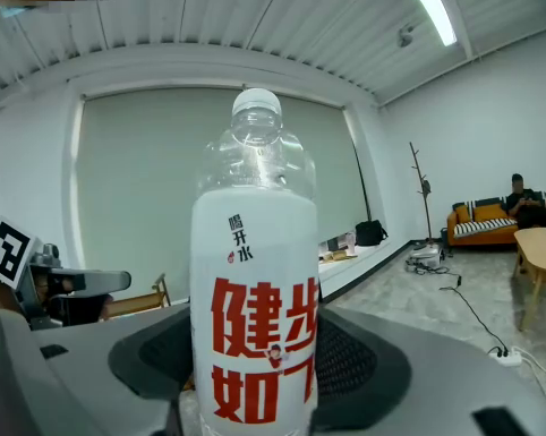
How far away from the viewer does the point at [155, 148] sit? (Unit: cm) approximately 120.9 cm
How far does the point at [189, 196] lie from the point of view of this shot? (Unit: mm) approximately 1348 mm
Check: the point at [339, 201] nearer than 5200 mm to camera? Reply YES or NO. YES
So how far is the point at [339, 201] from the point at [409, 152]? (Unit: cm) approximately 184.2 cm
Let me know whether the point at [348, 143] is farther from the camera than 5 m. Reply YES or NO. NO
